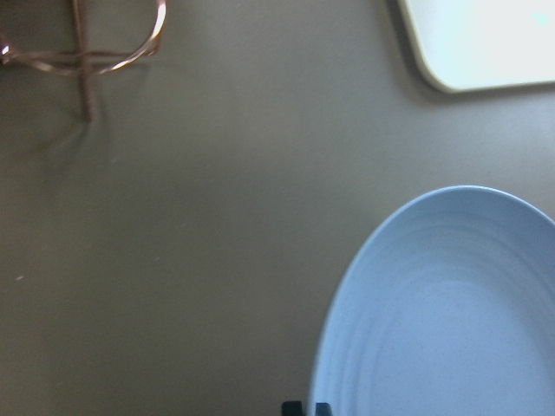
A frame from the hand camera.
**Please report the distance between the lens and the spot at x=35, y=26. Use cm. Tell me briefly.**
The depth at the spot at x=35, y=26 is 28.4 cm.

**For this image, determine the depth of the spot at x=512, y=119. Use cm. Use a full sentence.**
From the viewpoint of this photo, the spot at x=512, y=119 is 46.1 cm away.

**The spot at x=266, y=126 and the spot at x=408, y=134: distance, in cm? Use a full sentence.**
The straight-line distance between the spot at x=266, y=126 and the spot at x=408, y=134 is 15.0 cm.

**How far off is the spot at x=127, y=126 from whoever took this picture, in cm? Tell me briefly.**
The spot at x=127, y=126 is at a depth of 29.6 cm.

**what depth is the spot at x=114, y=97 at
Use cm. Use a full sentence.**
The distance between the camera and the spot at x=114, y=97 comes out to 29.6 cm.

